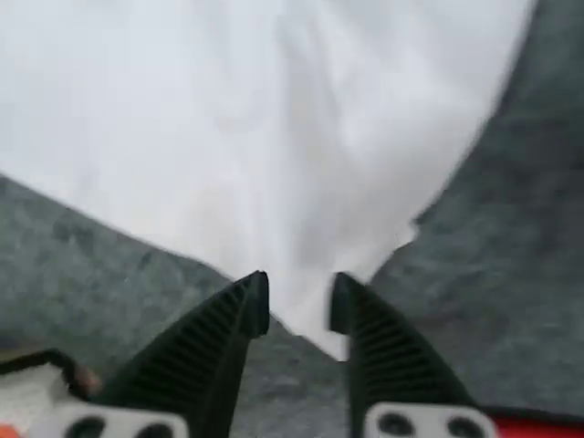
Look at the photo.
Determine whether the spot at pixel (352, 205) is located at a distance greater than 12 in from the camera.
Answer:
No
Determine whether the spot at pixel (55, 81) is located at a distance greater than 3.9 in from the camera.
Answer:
Yes
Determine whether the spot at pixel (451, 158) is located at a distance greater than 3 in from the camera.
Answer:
Yes
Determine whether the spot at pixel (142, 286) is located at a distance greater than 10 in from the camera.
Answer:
No
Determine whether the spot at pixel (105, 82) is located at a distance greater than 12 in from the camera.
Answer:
No
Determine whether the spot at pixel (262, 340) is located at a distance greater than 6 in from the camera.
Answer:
Yes
